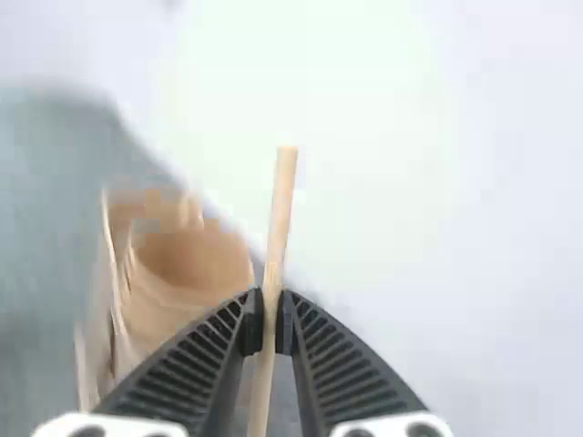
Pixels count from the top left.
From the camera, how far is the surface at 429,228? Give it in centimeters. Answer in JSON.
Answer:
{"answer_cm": 44.1}
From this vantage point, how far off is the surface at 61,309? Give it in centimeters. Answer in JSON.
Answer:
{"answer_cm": 42.7}
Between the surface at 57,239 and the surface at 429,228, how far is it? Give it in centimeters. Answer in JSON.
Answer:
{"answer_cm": 42.6}
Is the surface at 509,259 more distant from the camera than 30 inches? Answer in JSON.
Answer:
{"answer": false}
